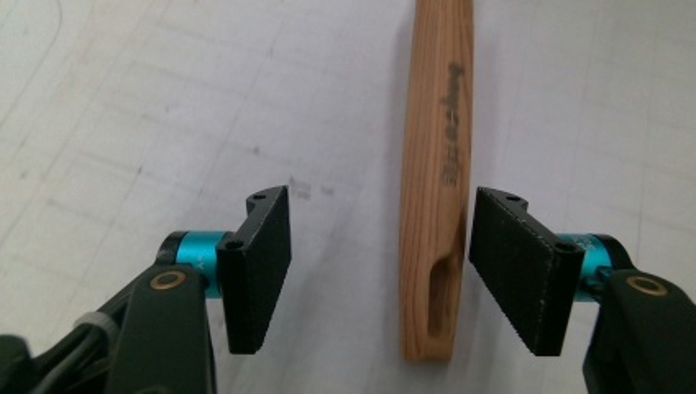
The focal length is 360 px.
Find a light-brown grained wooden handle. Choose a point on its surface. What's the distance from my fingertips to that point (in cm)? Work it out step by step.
Where the fingertips would meet: pixel (378, 220), depth: about 11.4 cm
Light-brown grained wooden handle: pixel (440, 81), depth: about 9.6 cm
Ahead = object depth - fingertip depth = 9.6 - 11.4 = -1.8 cm
Right of the fingertips: about 1.5 cm
Down from the fingertips: about -3.9 cm
Total distance = sqrt(ahead^2 + right^2 + down^2) = sqrt((-1.8)^2 + 1.5^2 + (-3.9)^2) = 4.5 cm
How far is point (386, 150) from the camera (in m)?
0.13
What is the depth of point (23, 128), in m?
0.13
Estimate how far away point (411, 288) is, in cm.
8.8
